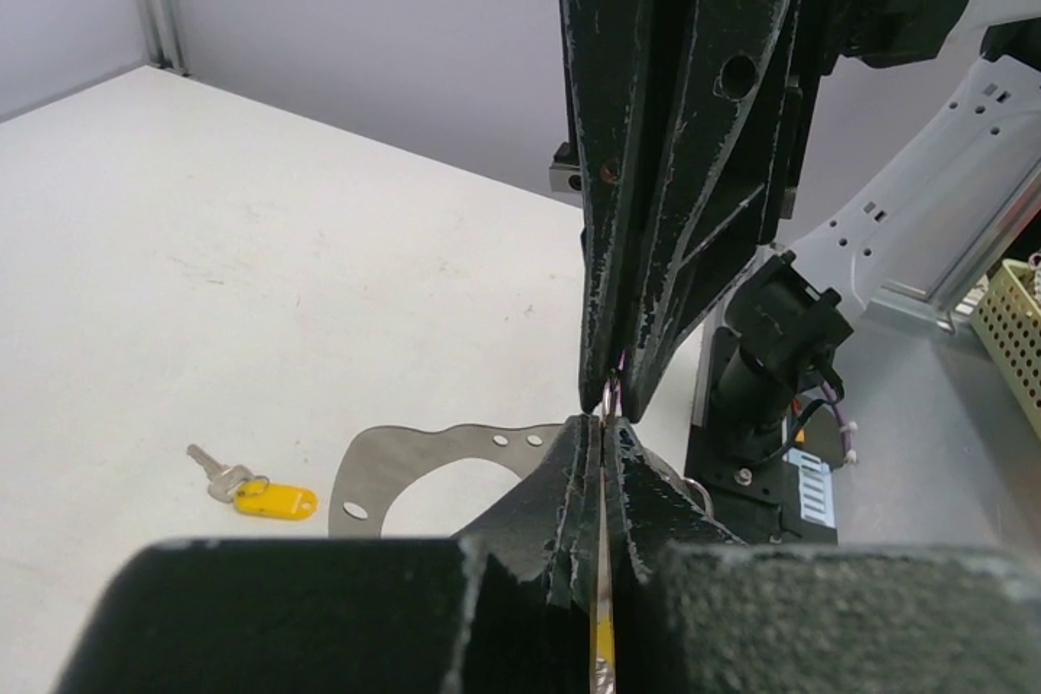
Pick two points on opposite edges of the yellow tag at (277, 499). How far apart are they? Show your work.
Real size ≈ 4.8 cm
Opposite edges: (236, 493), (315, 505)
Size in pixels = √((315 - 236)² + (505 - 493)²) = 80 px
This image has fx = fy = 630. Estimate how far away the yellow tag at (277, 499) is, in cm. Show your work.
Depth = focal length × real size / size in pixels = 630 × 4.8 / 80 = 37.8 cm
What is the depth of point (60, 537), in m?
0.352
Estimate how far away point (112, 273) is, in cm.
49.0
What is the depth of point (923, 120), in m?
0.664
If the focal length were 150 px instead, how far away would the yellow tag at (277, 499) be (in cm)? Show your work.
Depth = focal length × real size / size in pixels = 150 × 4.8 / 80 = 9.0 cm
